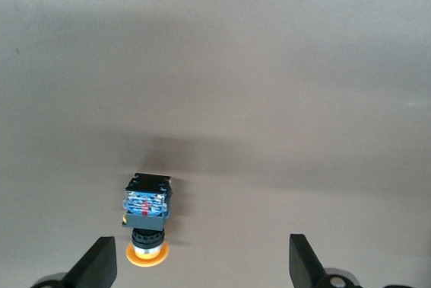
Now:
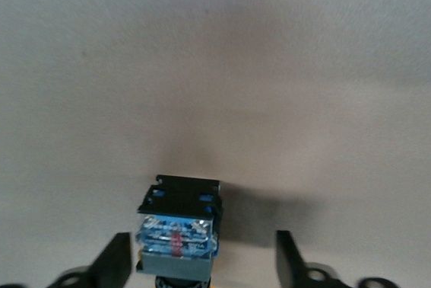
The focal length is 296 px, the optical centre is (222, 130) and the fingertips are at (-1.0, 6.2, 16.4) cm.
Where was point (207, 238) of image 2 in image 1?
[161, 204]
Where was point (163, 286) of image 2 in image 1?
[136, 235]
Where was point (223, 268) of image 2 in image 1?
[173, 231]
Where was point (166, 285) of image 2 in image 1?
[138, 234]
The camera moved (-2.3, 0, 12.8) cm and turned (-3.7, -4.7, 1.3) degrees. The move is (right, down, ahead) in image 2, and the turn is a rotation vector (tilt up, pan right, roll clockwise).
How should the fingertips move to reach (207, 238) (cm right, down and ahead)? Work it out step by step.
Match in image 1: (161, 204)
Lens distortion: small
Corrected for the turn = (161, 204) rotated by (3.7, 4.7, -1.3) degrees = (188, 184)
Disparity in y = 184 − 238 = -54 px
Pixels from centre = 184 − 130 = 54 px
Depth = (focal length × move down − pixels from centre × move ahead) / disparity = (296 × 0 − 54 × 12.8) / (-54) = (0 − 691.2) / (-54) = -691.2 / (-54) = 12.8 cm
Right of the camera = (x − centre x) × depth / focal length = (207 − 222) × 12.8 / 296 = -0.6 cm
Down from the camera = (y − centre y) × depth / focal length = (238 − 130) × 12.8 / 296 = 4.7 cm
Offset = (right, down, depth) − fingertips = (-0.6, 4.7, 12.8) − (-1.0, 6.2, 16.4) = (0.4, -1.5, -3.6) cm
Between the fingers? no
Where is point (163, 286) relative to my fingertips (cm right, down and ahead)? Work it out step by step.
Match in image 1: (136, 235)
Lens distortion: small
Corrected for the turn = (136, 235) rotated by (3.7, 4.7, -1.3) degrees = (165, 214)
Disparity in y = 214 − 286 = -72 px
Pixels from centre = 214 − 130 = 84 px
Depth = (focal length × move down − pixels from centre × move ahead) / disparity = (296 × 0 − 84 × 12.8) / (-72) = (0 − 1075.2) / (-72) = -1075.2 / (-72) = 14.9 cm
Right of the camera = (x − centre x) × depth / focal length = (163 − 222) × 14.9 / 296 = -3.0 cm
Down from the camera = (y − centre y) × depth / focal length = (286 − 130) × 14.9 / 296 = 7.9 cm
Offset = (right, down, depth) − fingertips = (-3.0, 7.9, 14.9) − (-1.0, 6.2, 16.4) = (-2.0, 1.7, -1.5) cm
Between the fingers? maybe
